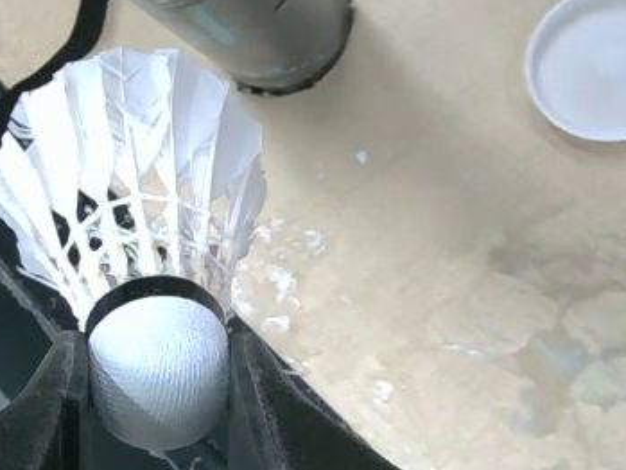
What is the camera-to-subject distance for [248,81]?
0.366 m

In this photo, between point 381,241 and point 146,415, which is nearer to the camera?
point 146,415

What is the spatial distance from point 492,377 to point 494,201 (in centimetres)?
7.7

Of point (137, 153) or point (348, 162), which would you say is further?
point (348, 162)

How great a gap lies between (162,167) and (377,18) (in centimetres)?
24.9

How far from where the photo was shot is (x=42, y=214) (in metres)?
0.156

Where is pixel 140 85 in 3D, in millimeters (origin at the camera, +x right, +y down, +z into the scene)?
(-37, -32, 163)

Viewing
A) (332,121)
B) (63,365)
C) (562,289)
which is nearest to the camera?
(63,365)

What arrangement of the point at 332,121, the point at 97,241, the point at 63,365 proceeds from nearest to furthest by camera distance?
the point at 63,365, the point at 97,241, the point at 332,121

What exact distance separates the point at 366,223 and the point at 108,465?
0.590ft

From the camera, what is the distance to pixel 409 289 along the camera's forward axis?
37.0cm

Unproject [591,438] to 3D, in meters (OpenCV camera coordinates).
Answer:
(0.115, 0.086, 0.349)

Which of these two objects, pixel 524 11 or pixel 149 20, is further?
pixel 149 20

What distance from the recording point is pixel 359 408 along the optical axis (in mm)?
372

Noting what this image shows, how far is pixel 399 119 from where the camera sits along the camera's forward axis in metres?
0.376

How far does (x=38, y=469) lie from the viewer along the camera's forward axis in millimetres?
77

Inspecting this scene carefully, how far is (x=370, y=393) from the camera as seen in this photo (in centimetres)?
37.1

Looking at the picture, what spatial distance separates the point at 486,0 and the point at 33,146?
0.262 meters

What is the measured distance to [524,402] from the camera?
0.356 meters

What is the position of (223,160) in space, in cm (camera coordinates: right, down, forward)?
(-1.9, -1.6, 16.5)

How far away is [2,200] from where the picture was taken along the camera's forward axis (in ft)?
0.540

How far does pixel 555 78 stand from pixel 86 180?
26.0 centimetres

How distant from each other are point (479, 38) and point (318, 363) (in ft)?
0.540
